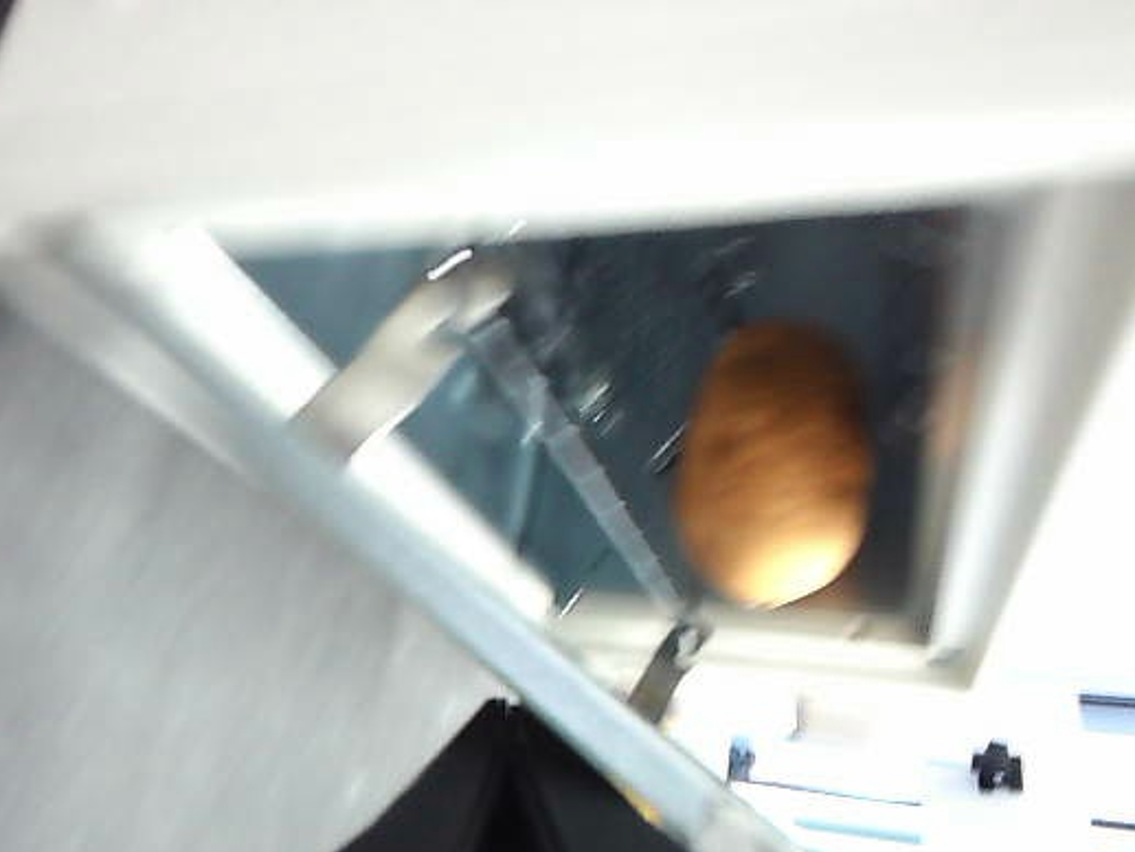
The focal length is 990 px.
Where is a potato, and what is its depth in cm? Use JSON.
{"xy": [778, 462], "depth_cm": 29.1}
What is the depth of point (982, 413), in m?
0.187
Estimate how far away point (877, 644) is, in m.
0.361
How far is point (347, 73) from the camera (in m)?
0.133
